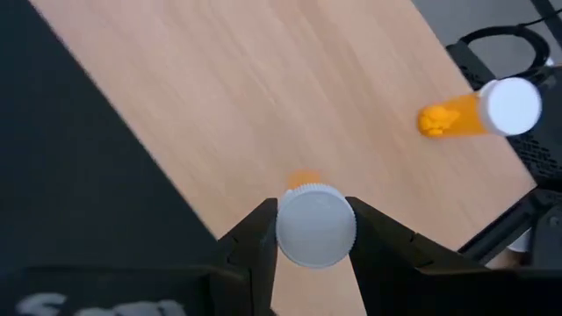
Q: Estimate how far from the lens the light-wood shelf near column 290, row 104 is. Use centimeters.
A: Roughly 18.0 centimeters.
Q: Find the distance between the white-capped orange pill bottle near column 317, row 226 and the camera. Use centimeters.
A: Estimated at 9.0 centimeters.
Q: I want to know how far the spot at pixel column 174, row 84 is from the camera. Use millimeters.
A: 173 millimeters from the camera.
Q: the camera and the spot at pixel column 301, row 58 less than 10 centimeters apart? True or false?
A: false
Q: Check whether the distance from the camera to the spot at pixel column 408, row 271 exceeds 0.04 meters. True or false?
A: true
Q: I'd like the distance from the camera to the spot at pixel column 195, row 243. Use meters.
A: Its depth is about 0.219 meters.
